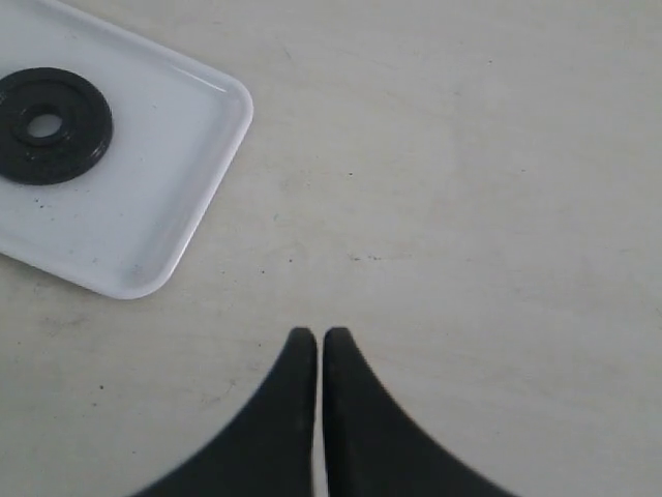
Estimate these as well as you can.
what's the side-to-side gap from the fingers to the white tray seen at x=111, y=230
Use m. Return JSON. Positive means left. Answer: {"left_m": 0.149}
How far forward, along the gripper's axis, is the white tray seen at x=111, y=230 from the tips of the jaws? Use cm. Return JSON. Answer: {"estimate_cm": 23.5}
